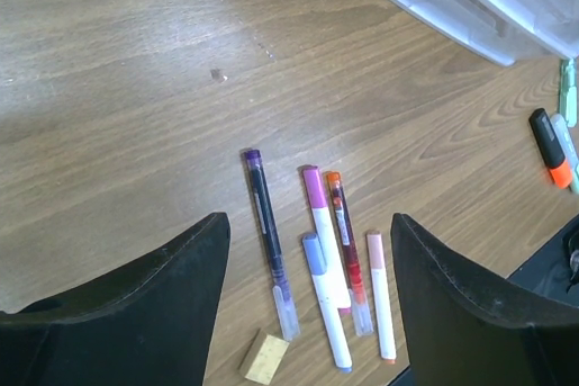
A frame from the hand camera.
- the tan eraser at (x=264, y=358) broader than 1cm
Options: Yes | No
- Yes
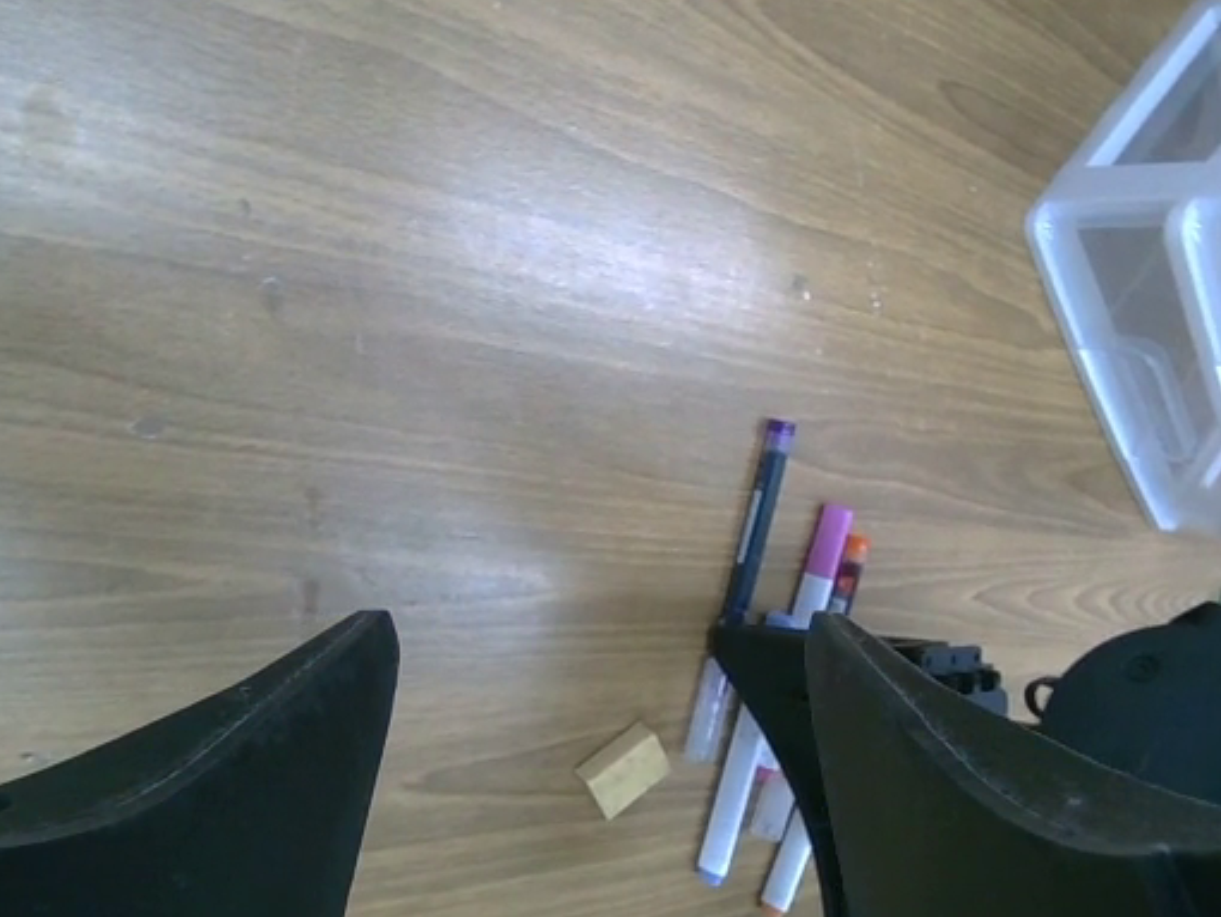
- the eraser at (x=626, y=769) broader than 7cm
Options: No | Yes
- No
